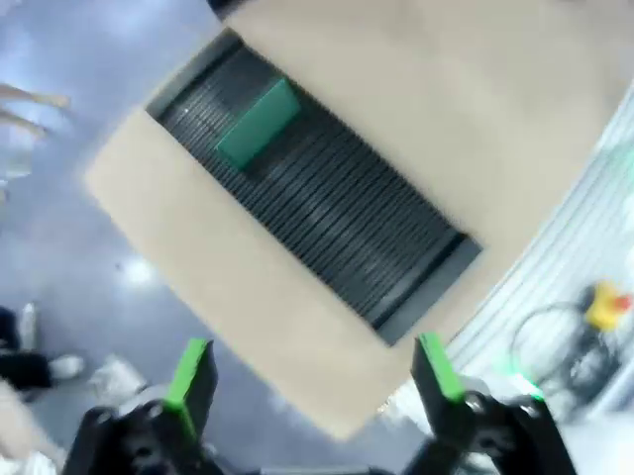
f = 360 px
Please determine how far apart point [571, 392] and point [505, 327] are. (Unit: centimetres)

Approximately 22.5 cm.

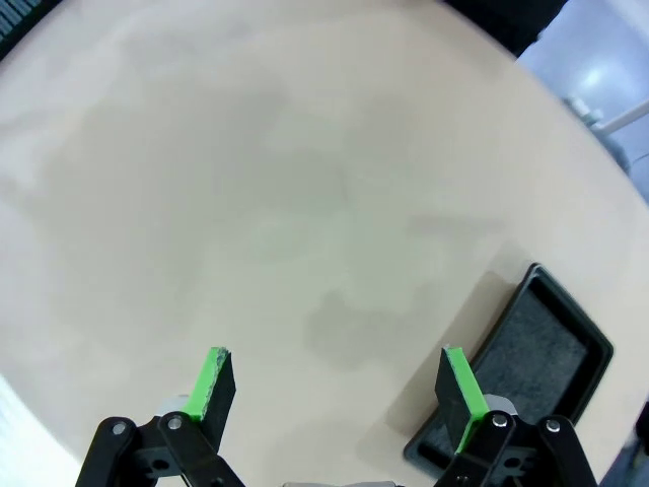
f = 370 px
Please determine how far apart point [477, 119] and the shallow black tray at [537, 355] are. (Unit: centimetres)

Approximately 22.3 cm.

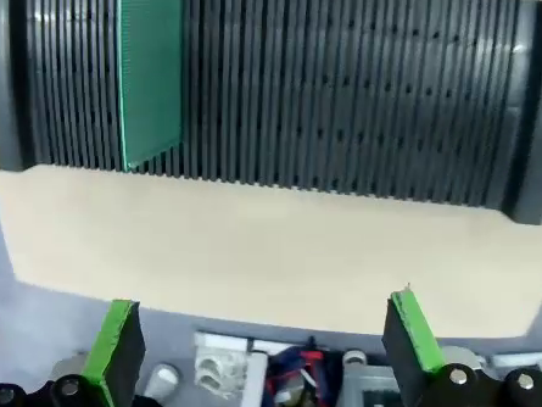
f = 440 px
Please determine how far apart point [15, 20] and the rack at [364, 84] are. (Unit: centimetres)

Approximately 29.1 cm.

